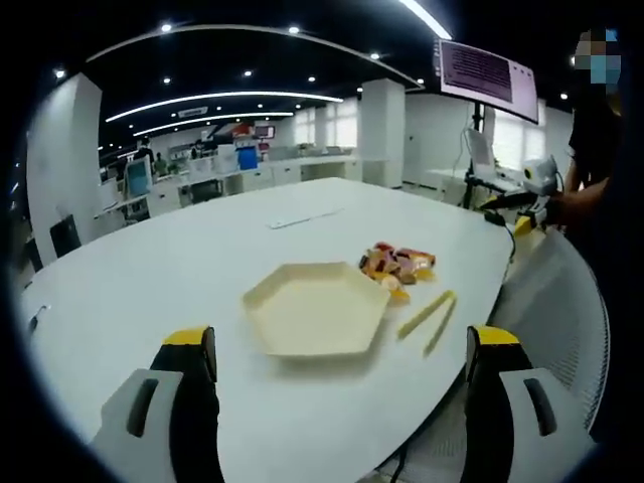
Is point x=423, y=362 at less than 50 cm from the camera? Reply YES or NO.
YES
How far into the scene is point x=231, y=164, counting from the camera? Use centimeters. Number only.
224.8
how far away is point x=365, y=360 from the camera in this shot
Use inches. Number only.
9.2
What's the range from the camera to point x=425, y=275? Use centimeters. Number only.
39.1
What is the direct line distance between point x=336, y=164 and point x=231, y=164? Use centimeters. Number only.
167.0
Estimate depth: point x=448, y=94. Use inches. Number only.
28.2
